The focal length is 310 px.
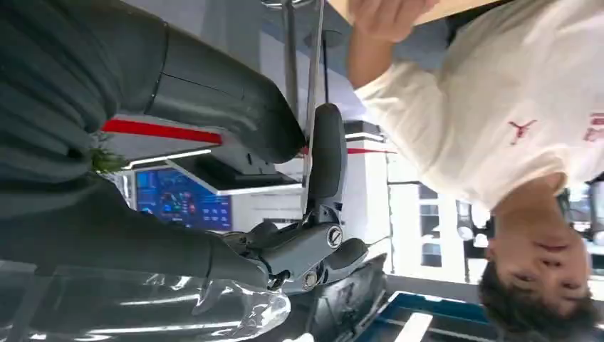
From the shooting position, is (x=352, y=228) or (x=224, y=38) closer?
(x=224, y=38)

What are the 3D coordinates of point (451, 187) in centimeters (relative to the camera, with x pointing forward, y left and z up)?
(67.8, -32.9, -3.1)

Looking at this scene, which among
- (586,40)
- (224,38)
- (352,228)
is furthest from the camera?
(352,228)

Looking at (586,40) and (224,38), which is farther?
(224,38)

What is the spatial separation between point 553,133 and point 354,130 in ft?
15.33

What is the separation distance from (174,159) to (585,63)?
117.4cm

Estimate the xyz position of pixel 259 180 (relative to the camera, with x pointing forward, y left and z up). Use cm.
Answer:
(118.2, 16.5, -2.8)

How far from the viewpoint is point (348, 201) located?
5278 mm

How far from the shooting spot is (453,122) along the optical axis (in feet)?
2.13

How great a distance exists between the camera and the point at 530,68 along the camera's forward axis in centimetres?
59.3

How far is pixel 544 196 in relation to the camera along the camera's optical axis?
630 mm

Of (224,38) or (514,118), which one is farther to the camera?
(224,38)

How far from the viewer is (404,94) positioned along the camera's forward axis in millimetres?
639

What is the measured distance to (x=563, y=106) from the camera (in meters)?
0.61

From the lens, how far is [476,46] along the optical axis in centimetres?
64.3

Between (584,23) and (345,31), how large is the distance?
167.2 cm

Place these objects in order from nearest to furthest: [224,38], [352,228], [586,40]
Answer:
1. [586,40]
2. [224,38]
3. [352,228]

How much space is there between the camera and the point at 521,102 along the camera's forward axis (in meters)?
0.60

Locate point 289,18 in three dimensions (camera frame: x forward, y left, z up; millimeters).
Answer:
(1521, 65, 769)

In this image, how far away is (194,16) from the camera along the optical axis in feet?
5.83

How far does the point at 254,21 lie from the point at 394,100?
0.88 meters

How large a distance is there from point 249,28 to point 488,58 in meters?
0.94

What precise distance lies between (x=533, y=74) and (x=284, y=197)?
17.492ft
